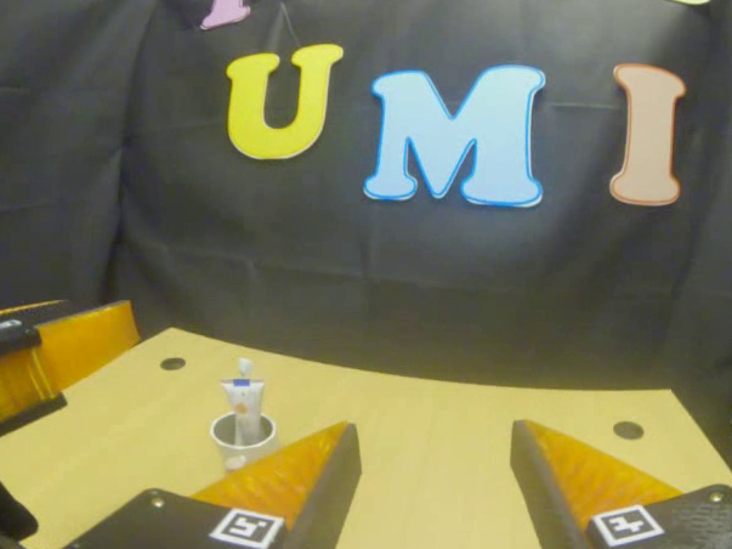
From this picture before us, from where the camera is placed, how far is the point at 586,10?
0.504m

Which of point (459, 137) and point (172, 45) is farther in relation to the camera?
point (172, 45)

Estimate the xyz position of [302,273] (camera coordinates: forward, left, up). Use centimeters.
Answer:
(84.5, 13.8, 0.1)

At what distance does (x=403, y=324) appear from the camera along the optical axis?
30.25 inches

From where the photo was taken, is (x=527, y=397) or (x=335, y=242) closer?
(x=527, y=397)

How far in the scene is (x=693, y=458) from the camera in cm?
36.9

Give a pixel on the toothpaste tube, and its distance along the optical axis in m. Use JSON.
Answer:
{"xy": [244, 407], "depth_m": 0.381}

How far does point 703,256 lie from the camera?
51.1cm

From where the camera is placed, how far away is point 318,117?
2.550 feet

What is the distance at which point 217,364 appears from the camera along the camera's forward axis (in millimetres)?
711

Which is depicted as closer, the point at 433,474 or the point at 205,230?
the point at 433,474

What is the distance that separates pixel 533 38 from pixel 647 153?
334 millimetres

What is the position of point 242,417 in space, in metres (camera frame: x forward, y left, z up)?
(0.385, 0.141, -0.173)

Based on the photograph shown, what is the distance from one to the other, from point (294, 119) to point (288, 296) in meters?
0.448

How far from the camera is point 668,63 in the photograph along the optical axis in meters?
0.462

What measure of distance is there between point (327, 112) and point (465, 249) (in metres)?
0.441

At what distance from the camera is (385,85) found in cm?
70.0

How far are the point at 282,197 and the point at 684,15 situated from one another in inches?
39.31
